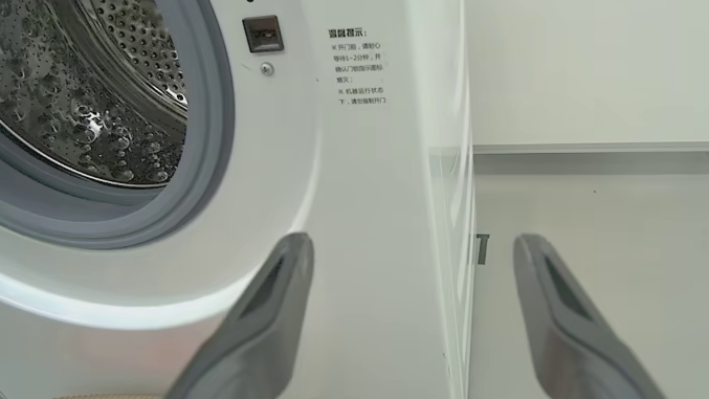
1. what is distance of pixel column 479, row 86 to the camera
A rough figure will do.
The range from the camera to pixel column 479, row 86 is 877 mm.
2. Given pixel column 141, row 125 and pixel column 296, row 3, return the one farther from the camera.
Comparing how far pixel column 141, row 125 and pixel column 296, row 3 are from the camera, the farther is pixel column 141, row 125.
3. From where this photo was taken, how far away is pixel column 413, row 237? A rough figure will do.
Along the camera's viewing axis, pixel column 413, row 237 is 335 mm out.
